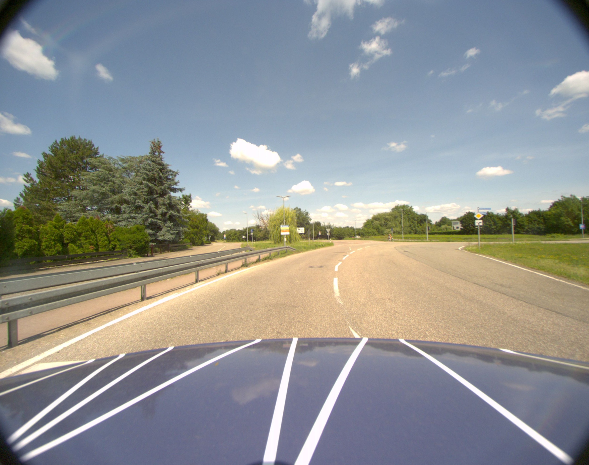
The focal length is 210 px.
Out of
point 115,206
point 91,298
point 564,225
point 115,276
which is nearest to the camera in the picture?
point 91,298

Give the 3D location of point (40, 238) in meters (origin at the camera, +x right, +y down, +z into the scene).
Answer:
(-13.10, 0.22, 10.61)

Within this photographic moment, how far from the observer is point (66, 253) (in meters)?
11.8

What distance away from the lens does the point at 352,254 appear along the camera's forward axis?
58.0 ft

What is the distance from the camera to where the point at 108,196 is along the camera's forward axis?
2704 cm

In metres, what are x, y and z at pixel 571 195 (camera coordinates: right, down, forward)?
(62.49, -8.83, 46.88)

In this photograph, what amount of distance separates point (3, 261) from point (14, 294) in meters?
8.70

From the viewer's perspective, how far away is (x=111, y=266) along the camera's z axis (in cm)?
1233

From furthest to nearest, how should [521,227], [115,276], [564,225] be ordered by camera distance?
[521,227], [564,225], [115,276]

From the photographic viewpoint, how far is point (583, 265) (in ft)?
30.6

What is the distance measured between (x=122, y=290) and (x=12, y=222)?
10010mm

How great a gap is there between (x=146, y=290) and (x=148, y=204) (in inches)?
998

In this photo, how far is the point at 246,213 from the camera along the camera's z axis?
46707mm

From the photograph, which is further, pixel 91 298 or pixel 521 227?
pixel 521 227

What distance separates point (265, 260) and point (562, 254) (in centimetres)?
2141

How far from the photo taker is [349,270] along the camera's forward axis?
963 centimetres

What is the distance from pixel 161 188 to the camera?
991 inches

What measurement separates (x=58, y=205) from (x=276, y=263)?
1386 inches

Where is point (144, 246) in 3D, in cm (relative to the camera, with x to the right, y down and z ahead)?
(-1258, 94, 1723)

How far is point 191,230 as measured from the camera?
47.0m

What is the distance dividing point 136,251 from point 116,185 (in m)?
18.5

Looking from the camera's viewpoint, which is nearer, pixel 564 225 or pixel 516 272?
pixel 516 272
